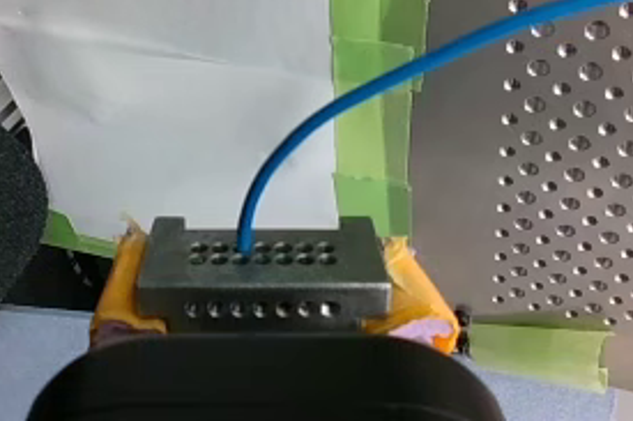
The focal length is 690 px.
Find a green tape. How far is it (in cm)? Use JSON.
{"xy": [548, 355], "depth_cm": 41.4}
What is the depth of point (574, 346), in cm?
40.4
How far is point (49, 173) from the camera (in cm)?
54.0
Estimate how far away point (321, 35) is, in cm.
32.8
